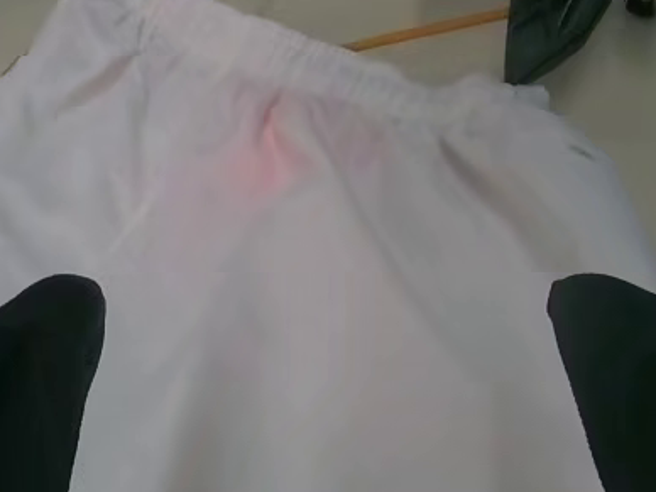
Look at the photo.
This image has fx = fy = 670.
<question>Has the spot at pixel (315, 452) got more than 3 inches of space between it and the camera? Answer yes or no.</question>
<answer>yes</answer>
<question>Tell me the distance between the camera and the spot at pixel (538, 44). In inches, please.</question>
<answer>9.6 inches</answer>
<question>Is the spot at pixel (5, 166) out past 8.5 inches from the camera? Answer yes or no.</question>
<answer>yes</answer>
